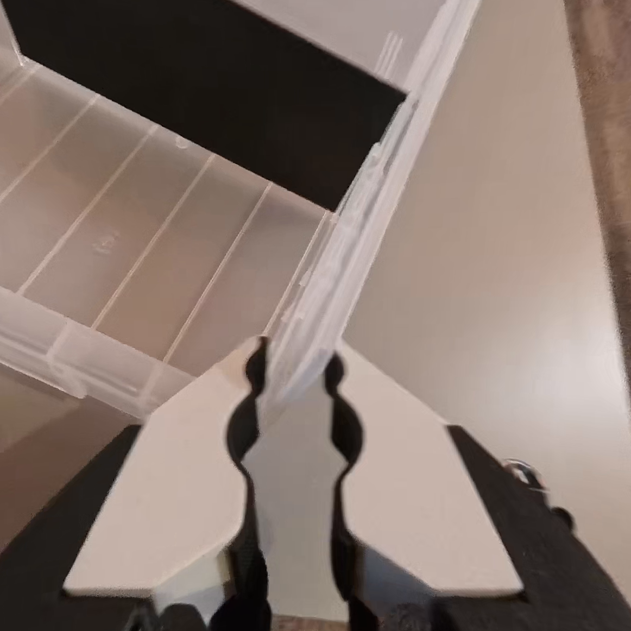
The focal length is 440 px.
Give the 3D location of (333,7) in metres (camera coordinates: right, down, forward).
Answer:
(0.009, -0.184, 0.304)

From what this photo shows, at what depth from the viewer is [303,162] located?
230 mm

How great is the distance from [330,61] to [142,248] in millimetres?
116

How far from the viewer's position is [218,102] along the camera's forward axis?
21.9 cm

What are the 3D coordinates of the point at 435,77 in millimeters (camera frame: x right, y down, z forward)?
(42, -83, 176)

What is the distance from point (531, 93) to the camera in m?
0.37

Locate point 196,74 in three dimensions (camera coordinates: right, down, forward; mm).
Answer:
(-54, -103, 210)

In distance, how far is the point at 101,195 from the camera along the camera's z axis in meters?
0.23

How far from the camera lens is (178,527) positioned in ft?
0.22

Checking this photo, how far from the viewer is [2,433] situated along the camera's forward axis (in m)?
0.16

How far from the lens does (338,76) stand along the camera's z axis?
0.19 meters

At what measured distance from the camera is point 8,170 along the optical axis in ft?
0.72

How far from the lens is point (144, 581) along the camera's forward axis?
0.191 feet
